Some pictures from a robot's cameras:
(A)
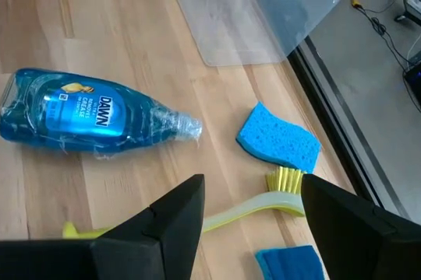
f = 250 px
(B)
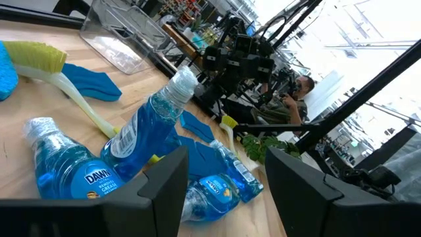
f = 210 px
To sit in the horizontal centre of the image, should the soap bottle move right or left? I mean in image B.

Right

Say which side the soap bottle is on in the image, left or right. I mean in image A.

Left

